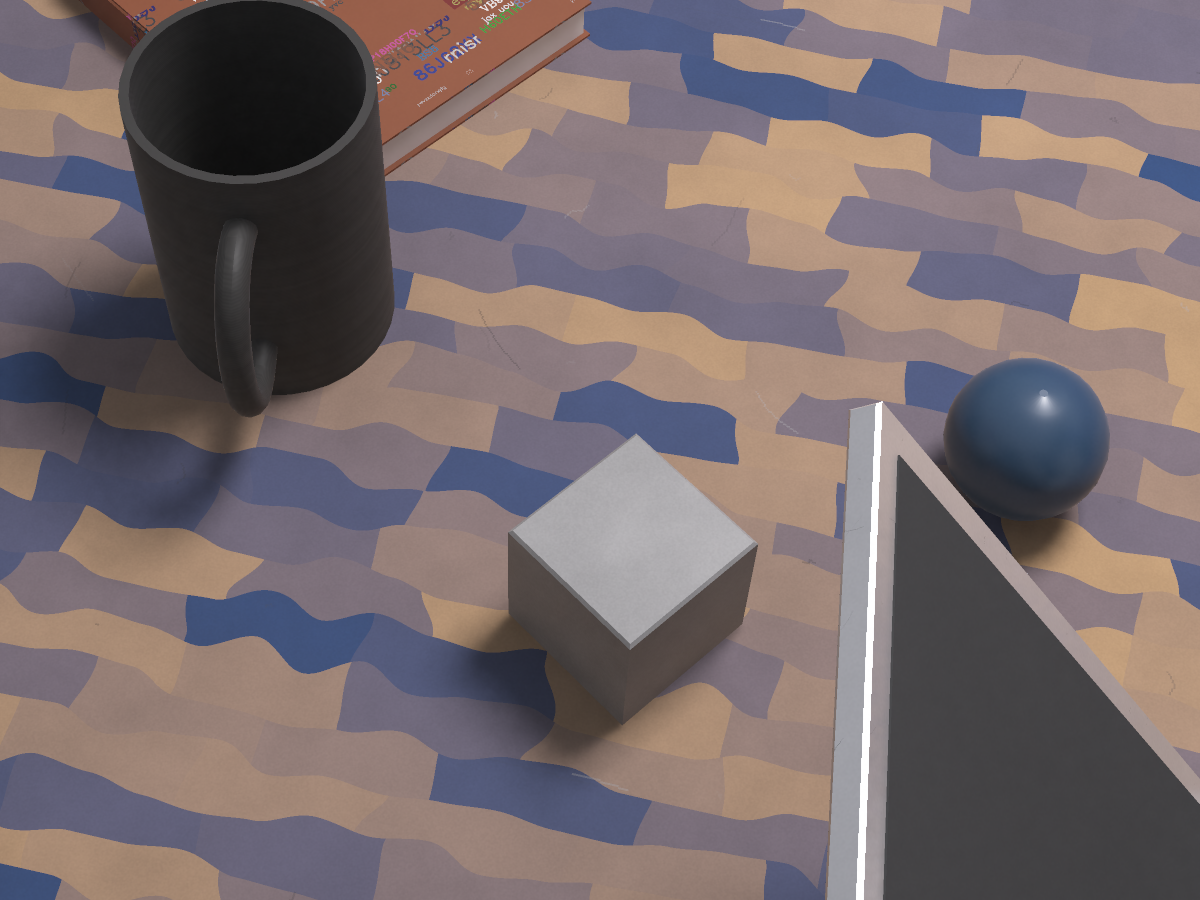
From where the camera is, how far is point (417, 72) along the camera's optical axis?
0.711 metres

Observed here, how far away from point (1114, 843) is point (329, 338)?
28.6 centimetres

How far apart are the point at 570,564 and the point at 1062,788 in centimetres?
15.6

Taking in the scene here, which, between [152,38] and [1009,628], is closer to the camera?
[1009,628]

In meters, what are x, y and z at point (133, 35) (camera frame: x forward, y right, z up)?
(0.728, -0.167, 0.149)

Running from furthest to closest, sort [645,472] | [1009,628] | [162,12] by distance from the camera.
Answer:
[162,12] → [645,472] → [1009,628]

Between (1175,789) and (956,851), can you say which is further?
(1175,789)

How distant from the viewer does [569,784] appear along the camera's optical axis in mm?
586

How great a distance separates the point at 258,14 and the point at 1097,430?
0.281 m

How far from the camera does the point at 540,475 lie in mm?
643

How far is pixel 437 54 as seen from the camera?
71.6cm

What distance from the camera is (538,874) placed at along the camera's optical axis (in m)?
0.571

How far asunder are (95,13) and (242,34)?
150mm

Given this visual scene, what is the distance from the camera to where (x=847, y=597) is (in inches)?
16.20

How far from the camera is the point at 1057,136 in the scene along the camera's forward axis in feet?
2.388

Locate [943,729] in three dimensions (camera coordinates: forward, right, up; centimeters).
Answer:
(42.3, 7.1, -5.8)

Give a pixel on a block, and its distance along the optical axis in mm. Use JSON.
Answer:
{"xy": [629, 577], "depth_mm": 566}

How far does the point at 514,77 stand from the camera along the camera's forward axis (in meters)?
0.731
